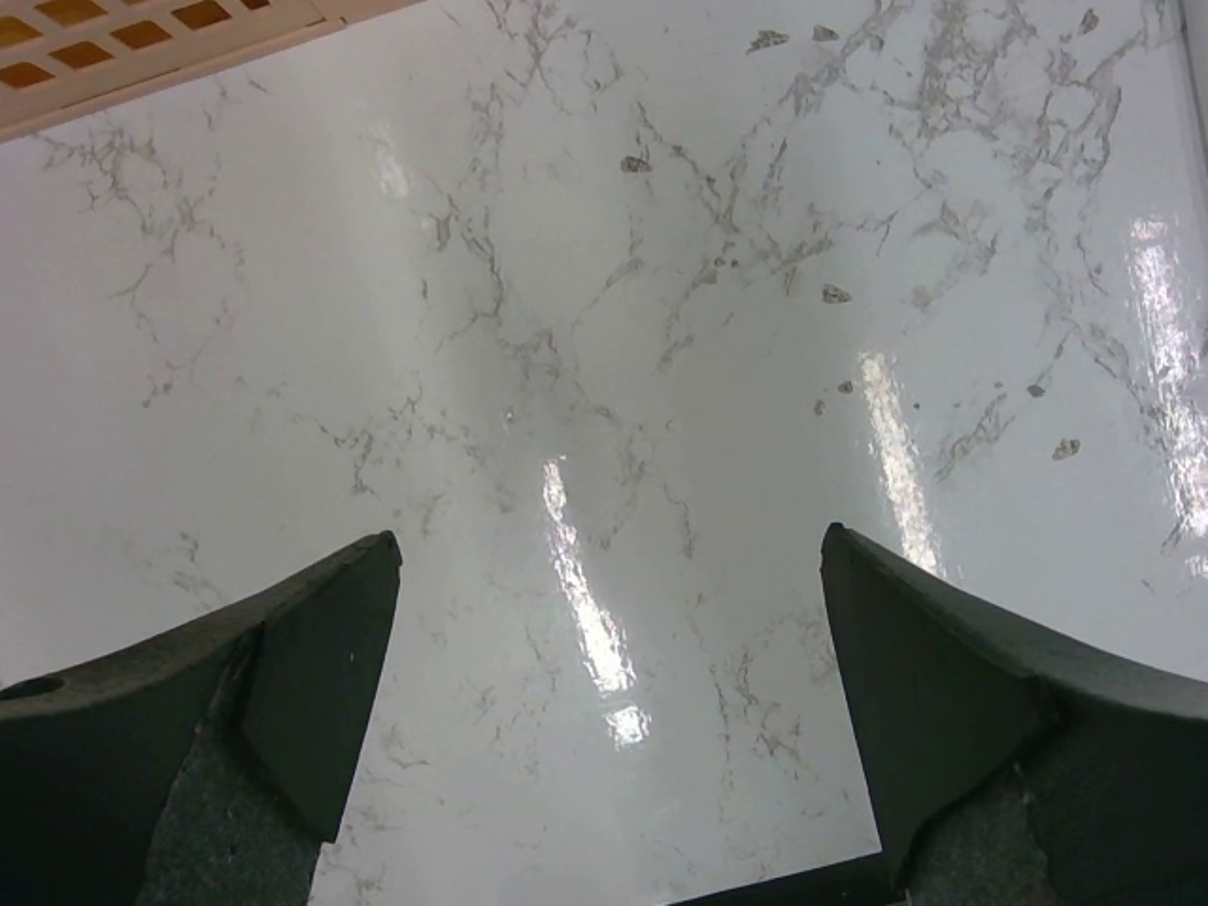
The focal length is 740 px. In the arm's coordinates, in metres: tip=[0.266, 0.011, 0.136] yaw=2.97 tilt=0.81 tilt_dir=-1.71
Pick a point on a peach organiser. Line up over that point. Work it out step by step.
Peach organiser: pixel (131, 48)
Spot straight below the gripper: (625, 480)
Error right in the image ≈ -0.157 m
Error up in the image ≈ 0.145 m
Image right, in the arm's axes = (cos(yaw), sin(yaw)) = (cos(2.97), sin(2.97)) = (-0.985, 0.171)
Image up, in the arm's axes = (-sin(yaw), cos(yaw)) = (-0.171, -0.985)
Move = error right * image right + error up * image up = -0.157 * (-0.985, 0.171) + 0.145 * (-0.171, -0.985) = (0.130, -0.170) m
Goal = tip + move = (0.266, 0.011) + (0.130, -0.170) = (0.396, -0.159) m
Distance to move = sqrt(0.130^2 + (-0.170)^2) = 0.214 m
Lined up before moving (within 0.02 m)? 0.214 >= 0.02, so no
